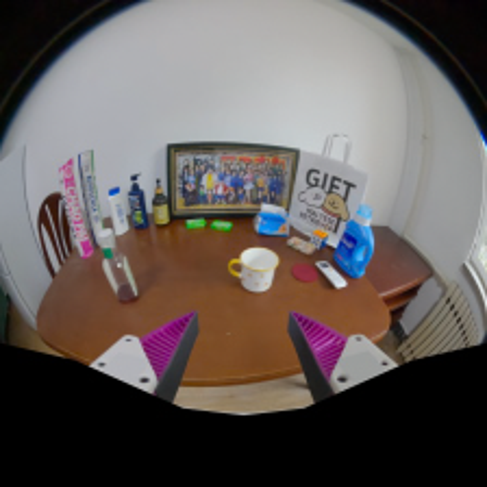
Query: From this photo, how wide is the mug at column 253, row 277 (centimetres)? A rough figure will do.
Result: I'd put it at 12 centimetres.
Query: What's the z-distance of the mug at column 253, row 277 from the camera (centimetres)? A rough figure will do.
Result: 49 centimetres from the camera.
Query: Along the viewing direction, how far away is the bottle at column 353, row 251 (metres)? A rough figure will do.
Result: Its depth is about 0.56 metres.
